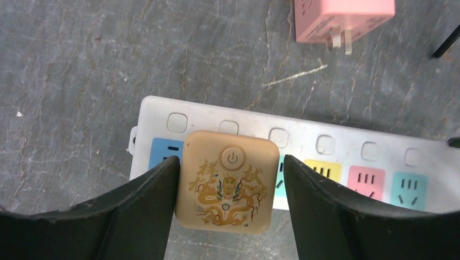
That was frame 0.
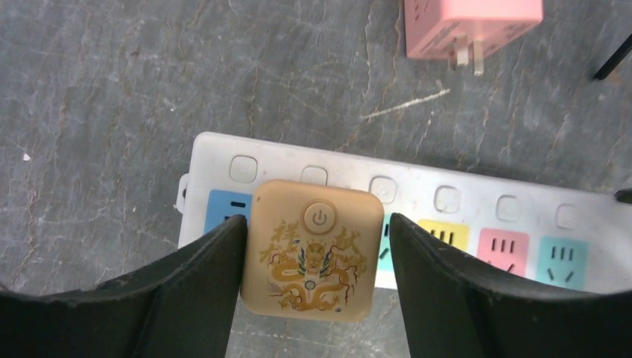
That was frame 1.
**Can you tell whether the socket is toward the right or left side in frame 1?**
Right.

